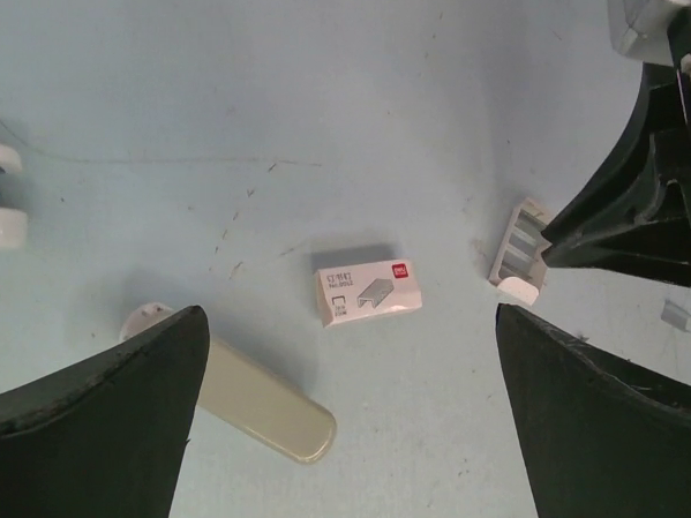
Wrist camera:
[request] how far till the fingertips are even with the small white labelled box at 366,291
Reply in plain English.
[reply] For the fingertips to be even with the small white labelled box at 366,291, the arm must advance 7.5 centimetres.
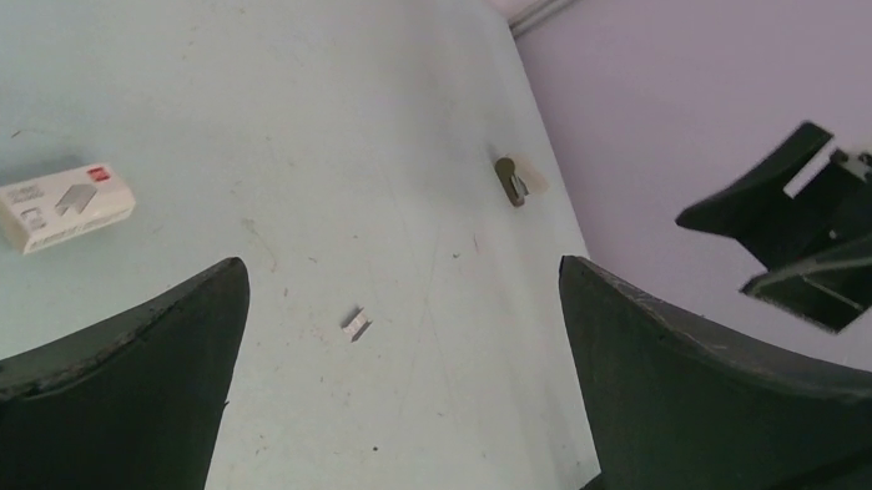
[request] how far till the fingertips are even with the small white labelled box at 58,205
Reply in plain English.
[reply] For the fingertips to be even with the small white labelled box at 58,205, the arm must advance 8.0 centimetres.
